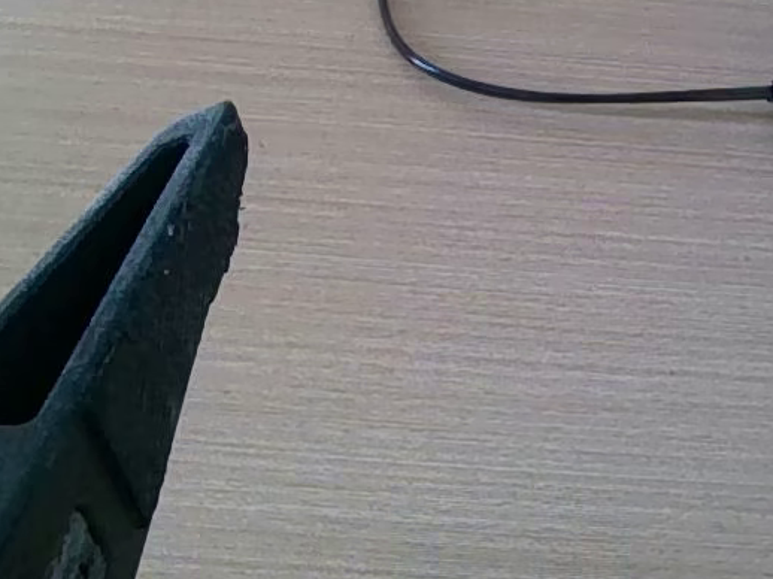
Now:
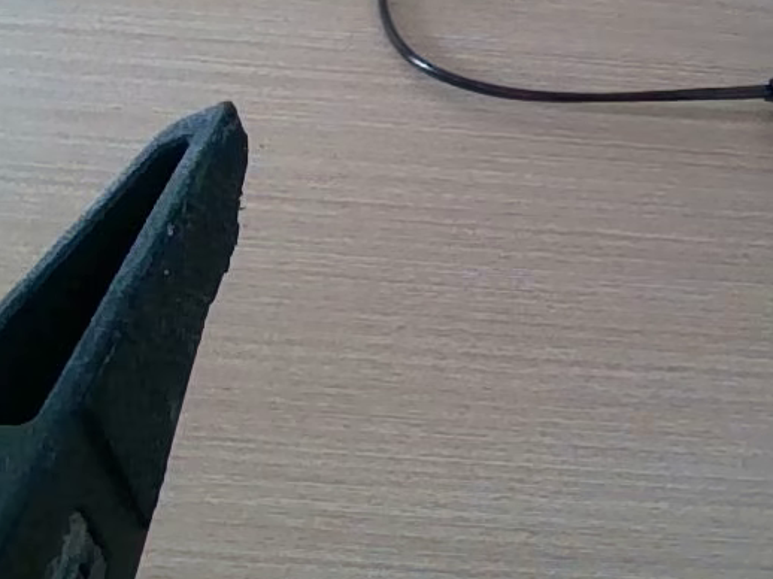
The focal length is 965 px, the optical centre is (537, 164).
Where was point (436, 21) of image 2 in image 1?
[437, 21]
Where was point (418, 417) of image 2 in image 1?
[419, 421]
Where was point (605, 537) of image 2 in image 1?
[607, 544]
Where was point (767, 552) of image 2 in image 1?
[771, 559]
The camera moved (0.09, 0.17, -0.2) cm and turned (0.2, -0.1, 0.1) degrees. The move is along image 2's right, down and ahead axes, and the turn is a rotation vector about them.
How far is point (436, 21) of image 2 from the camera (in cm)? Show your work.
In image 1: (437, 21)
Lens distortion: small
Corrected for the turn = (437, 21) rotated by (-0.2, 0.1, -0.1) degrees = (439, 25)
Parallax in y = 25 - 21 = 4 px, too small to triangulate
Depth by eye: about 35.3 cm
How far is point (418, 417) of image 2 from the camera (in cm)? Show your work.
In image 1: (419, 421)
Lens distortion: small
Corrected for the turn = (419, 421) rotated by (-0.2, 0.1, -0.1) degrees = (421, 425)
Parallax in y = 425 - 417 = 8 px, too small to triangulate
Depth by eye: about 25.0 cm
